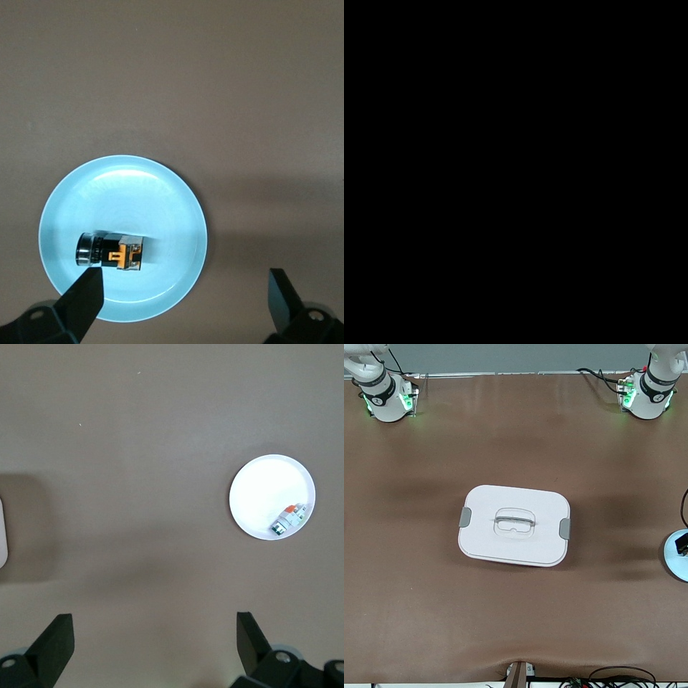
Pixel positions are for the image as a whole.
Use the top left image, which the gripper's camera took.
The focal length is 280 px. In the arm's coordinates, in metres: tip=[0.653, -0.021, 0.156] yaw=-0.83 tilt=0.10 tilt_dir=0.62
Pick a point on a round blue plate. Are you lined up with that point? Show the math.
Round blue plate: pixel (151, 197)
Spot straight below the gripper: (192, 233)
Error right in the image ≈ -0.046 m
Error up in the image ≈ 0.043 m
Image right, in the arm's axes = (cos(yaw), sin(yaw)) = (cos(-0.83), sin(-0.83)) = (0.675, -0.738)
Image up, in the arm's axes = (-sin(yaw), cos(yaw)) = (0.738, 0.675)
Move = error right · image right + error up · image up = -0.046 · (0.675, -0.738) + 0.043 · (0.738, 0.675) = (0.001, 0.063) m
New position = tip + move = (0.653, -0.021) + (0.001, 0.063) = (0.654, 0.042) m
Length of the move = √(0.001² + 0.063²) = 0.063 m
Lined up (within 0.02 m)? 0.063 ≥ 0.02, so no
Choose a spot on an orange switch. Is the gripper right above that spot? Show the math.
Orange switch: pixel (112, 251)
Spot straight below the gripper: (192, 233)
Error right in the image ≈ -0.083 m
Error up in the image ≈ -0.011 m
Image right, in the arm's axes = (cos(yaw), sin(yaw)) = (cos(-0.83), sin(-0.83)) = (0.675, -0.738)
Image up, in the arm's axes = (-sin(yaw), cos(yaw)) = (0.738, 0.675)
Move = error right · image right + error up · image up = -0.083 · (0.675, -0.738) + (-0.011) · (0.738, 0.675) = (-0.064, 0.054) m
New position = tip + move = (0.653, -0.021) + (-0.064, 0.054) = (0.589, 0.033) m
Length of the move = √((-0.064)² + 0.054²) = 0.084 m
Lined up (within 0.02 m)? 0.084 ≥ 0.02, so no
